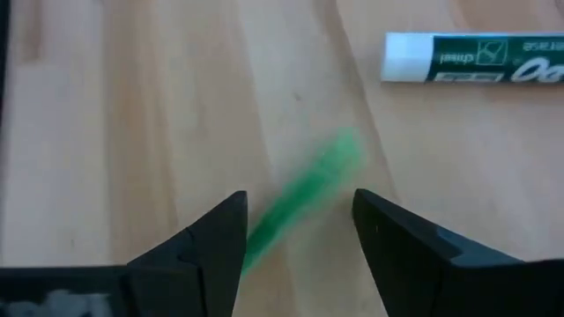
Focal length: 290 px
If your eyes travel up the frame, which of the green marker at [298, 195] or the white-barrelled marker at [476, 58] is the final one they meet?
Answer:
the white-barrelled marker
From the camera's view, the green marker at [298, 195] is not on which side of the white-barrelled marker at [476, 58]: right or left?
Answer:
right
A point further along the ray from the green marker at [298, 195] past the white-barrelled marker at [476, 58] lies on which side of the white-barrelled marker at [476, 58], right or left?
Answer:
right
